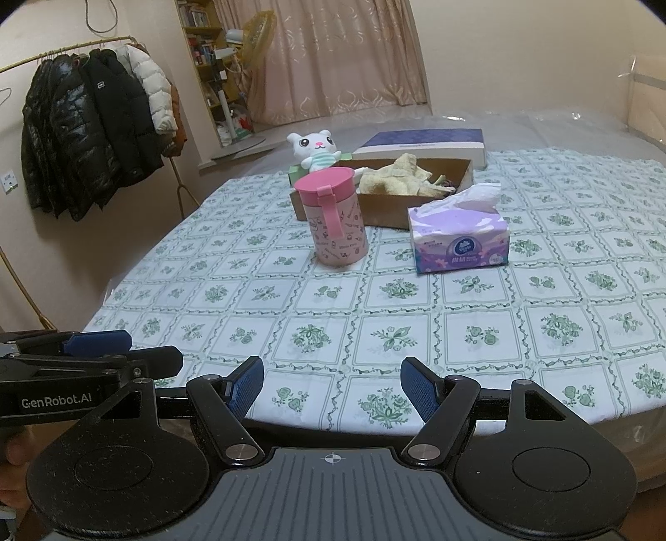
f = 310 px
From where this photo was taken, how far away is the pink lidded cup @ [333, 216] in cm? Use a full sentence.
The image puts the pink lidded cup @ [333, 216] at a depth of 43.2cm.
Pick the farther one: the blue-and-white flat box @ [425, 143] or the brown cardboard box @ [383, 212]. Use a full sentence.
Between the brown cardboard box @ [383, 212] and the blue-and-white flat box @ [425, 143], the one that lies farther from the camera is the blue-and-white flat box.
does the white plush cat @ [313, 148] exceed 100cm in distance from the camera
no
is the purple tissue pack @ [460, 241] behind the spot at pixel [542, 356] depth-wise
yes
Is the spot at pixel [390, 335] further away from the camera than the spot at pixel [238, 59]?
no
What is the distance between the camera and the spot at pixel [532, 368] in cm? Use a full sentence.
The camera sees the spot at pixel [532, 368] at a depth of 26.4cm.
Please tell me the depth of the spot at pixel [418, 67] as seen from the camera. (in cm) Use a full sentence.
The distance from the camera to the spot at pixel [418, 67] is 168.3cm.
